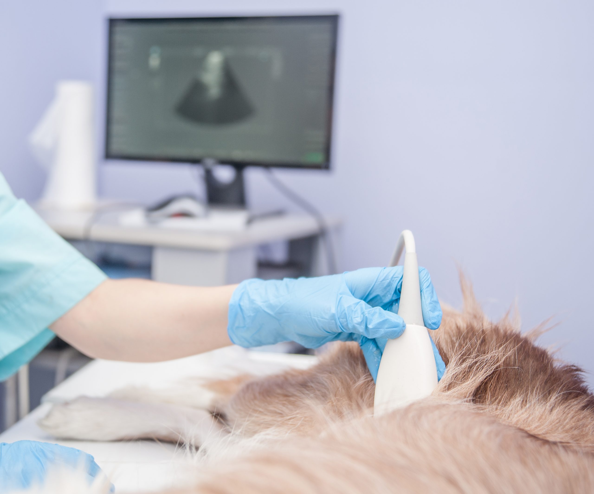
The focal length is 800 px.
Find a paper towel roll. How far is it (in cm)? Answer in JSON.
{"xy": [67, 147], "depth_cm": 179.7}
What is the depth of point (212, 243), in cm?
143.6
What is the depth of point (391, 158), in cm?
190.1
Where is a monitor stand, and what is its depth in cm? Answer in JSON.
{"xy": [224, 189], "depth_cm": 180.7}
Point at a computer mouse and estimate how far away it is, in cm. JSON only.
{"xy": [176, 208], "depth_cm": 161.1}
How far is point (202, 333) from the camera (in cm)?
115.0
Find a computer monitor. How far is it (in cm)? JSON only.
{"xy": [223, 90], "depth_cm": 176.5}
